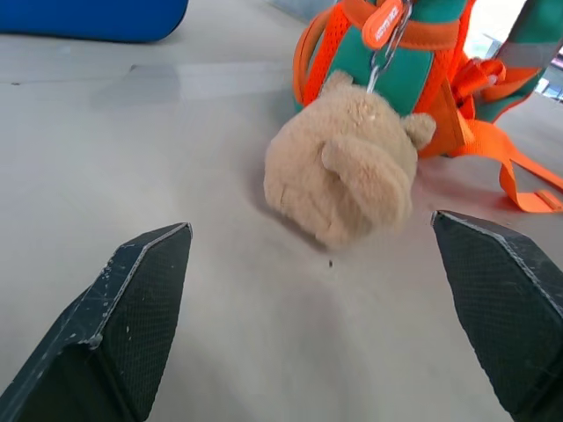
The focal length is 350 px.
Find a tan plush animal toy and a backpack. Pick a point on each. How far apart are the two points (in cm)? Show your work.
Tan plush animal toy: at (340, 162), depth: about 14.7 cm
Backpack: at (399, 47), depth: about 17.6 cm
Offset across the image: about 7.3 cm
Depth offset = 17.6 - 14.7 = 2.9 cm
Straight-line distance = sqrt(offset across the image^2 + depth offset^2) = sqrt(7.3^2 + 2.9^2) = 7.9 cm
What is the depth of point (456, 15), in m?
0.168
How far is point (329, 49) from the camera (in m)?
0.193
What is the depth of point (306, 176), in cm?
16.0
